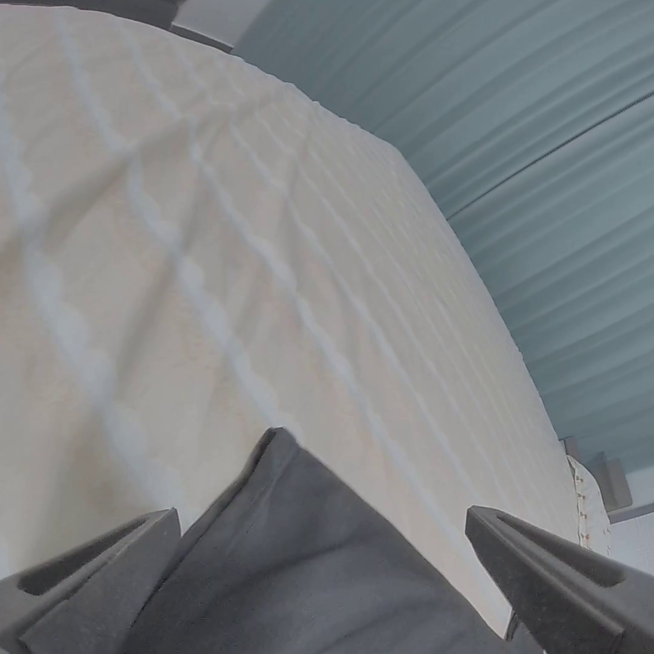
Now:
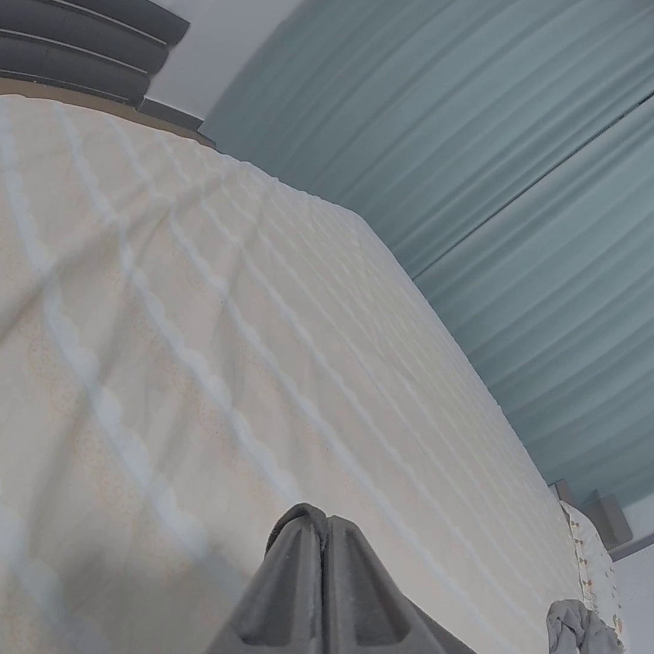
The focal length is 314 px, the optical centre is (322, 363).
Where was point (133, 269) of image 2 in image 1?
[202, 162]
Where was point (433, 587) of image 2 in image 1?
[460, 491]
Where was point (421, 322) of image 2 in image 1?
[453, 258]
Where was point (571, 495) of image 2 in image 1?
[578, 452]
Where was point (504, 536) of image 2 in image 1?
[518, 467]
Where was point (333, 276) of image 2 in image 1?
[375, 199]
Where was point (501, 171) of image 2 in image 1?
[544, 118]
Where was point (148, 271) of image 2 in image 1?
[216, 166]
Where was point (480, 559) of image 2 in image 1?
[498, 480]
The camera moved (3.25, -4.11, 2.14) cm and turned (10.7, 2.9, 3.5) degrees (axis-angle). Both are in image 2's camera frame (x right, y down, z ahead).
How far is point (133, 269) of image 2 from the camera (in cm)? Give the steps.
Match in image 1: (202, 162)
Lens distortion: too large to triangulate
Depth ≈ 22.6 cm
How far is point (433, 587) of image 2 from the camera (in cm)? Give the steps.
Match in image 1: (460, 491)
Lens distortion: too large to triangulate
Depth ≈ 26.9 cm
